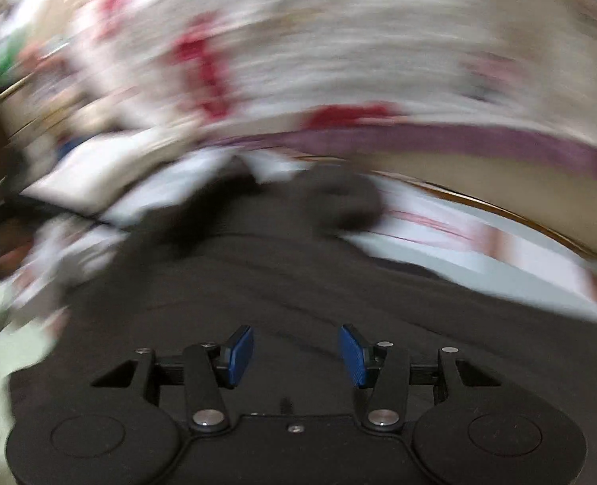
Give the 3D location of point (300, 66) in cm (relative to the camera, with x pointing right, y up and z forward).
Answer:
(0.4, 26.9, 39.9)

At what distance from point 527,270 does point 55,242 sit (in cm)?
72.9

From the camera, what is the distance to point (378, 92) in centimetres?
36.3

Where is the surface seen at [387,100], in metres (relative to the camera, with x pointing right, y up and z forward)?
(0.122, 0.197, 0.366)

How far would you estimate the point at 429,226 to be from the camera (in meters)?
0.37

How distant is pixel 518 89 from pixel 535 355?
0.970ft

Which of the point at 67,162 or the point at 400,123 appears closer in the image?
the point at 400,123

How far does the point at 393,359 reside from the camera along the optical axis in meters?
0.08

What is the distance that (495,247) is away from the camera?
0.33 meters

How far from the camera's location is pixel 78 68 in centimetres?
65.0

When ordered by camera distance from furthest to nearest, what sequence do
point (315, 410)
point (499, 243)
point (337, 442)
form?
1. point (499, 243)
2. point (315, 410)
3. point (337, 442)

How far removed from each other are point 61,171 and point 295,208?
0.52 metres

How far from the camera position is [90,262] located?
371 millimetres

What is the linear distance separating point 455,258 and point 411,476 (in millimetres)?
330

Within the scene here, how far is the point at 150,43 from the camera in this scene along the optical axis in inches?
19.99

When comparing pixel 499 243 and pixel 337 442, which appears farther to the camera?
pixel 499 243

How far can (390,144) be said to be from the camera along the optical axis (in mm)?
402
